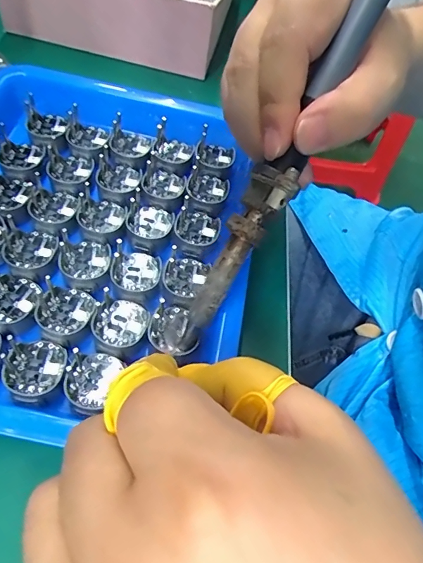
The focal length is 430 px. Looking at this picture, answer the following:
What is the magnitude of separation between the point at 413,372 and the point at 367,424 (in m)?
0.04

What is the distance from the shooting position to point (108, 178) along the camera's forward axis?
10.07 inches

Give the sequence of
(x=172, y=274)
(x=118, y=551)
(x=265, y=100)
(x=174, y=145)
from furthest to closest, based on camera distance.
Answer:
(x=174, y=145)
(x=172, y=274)
(x=265, y=100)
(x=118, y=551)

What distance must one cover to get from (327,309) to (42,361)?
273 millimetres

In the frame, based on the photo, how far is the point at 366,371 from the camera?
1.016 feet

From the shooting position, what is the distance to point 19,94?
0.28 m

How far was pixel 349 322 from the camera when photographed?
1.204 feet

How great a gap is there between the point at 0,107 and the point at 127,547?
266 mm

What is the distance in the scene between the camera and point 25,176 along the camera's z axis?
9.68 inches

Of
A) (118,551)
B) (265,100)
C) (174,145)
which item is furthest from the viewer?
(174,145)

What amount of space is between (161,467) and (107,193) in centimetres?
18.6

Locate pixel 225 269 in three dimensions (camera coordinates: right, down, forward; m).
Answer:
(0.006, -0.005, 0.196)

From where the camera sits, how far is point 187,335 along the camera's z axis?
0.671 feet

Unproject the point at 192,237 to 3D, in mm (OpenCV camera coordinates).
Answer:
(-10, -25, 243)

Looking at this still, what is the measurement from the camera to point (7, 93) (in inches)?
10.58

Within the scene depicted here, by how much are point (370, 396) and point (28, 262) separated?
23.4 cm

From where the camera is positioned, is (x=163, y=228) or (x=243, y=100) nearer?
(x=243, y=100)

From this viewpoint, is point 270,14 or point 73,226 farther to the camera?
point 73,226

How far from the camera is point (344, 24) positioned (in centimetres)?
18.4

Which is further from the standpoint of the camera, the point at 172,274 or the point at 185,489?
the point at 172,274

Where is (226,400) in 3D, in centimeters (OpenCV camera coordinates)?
(0.5, 3.8, 13.8)

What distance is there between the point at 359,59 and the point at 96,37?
224mm

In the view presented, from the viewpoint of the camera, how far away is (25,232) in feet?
0.75
